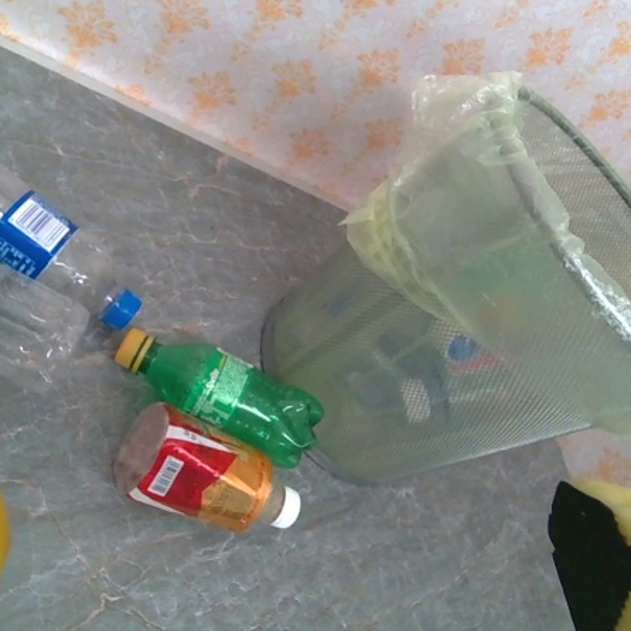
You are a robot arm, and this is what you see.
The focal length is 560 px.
Does the blue cap at pixel (125,306) lie within pixel columns 0 to width / 2? Yes.
Moving sideways, through which edge could the blue cap at pixel (125,306) leave the frame after the shorter trip: right or left? Left.
